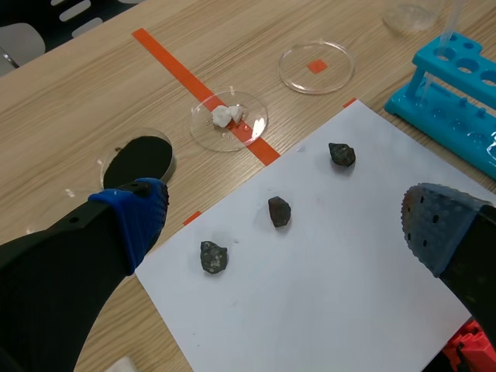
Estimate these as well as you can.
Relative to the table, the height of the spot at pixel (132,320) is 0.0 cm.
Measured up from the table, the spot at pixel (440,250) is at 17.1 cm.
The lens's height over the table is 26.7 cm.
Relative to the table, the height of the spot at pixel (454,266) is 17.3 cm.
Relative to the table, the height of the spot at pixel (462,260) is 17.7 cm.
